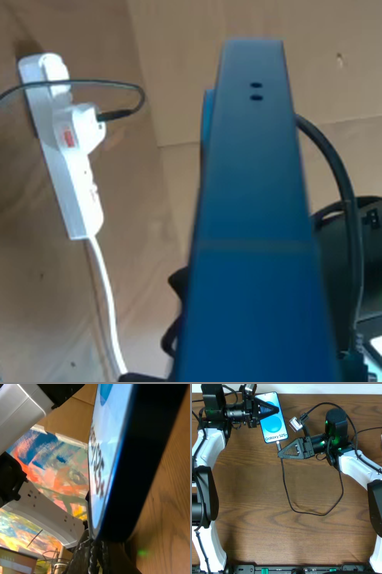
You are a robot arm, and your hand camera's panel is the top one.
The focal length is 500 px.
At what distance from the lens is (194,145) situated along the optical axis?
998 millimetres

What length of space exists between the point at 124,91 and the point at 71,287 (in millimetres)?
387

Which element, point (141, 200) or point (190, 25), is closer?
point (141, 200)

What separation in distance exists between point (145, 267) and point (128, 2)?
48.0cm

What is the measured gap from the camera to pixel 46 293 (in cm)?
52.8

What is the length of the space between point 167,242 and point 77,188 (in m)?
0.415

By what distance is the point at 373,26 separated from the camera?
0.837m

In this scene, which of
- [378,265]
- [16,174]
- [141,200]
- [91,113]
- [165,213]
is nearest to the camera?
[378,265]

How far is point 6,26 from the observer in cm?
52.6

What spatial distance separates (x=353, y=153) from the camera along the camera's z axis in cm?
91.4

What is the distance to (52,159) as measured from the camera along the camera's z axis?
563mm

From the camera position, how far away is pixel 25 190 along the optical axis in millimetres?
517

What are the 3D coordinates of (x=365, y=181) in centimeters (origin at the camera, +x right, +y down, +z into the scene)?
(33.3, -1.9, 92.6)

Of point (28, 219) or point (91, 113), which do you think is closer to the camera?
point (28, 219)

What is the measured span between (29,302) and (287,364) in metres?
0.481

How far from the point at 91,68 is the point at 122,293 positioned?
1.053ft

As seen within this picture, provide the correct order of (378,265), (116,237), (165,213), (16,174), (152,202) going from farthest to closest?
(165,213), (152,202), (116,237), (16,174), (378,265)

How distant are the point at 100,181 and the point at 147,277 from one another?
210 millimetres

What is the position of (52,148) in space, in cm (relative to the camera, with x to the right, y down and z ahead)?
(-14.7, -4.6, 55.8)

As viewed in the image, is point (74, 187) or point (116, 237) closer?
point (74, 187)

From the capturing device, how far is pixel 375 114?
884 mm

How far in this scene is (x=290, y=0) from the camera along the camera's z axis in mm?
858

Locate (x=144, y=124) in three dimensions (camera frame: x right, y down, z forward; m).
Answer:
(-0.084, -0.123, 0.933)
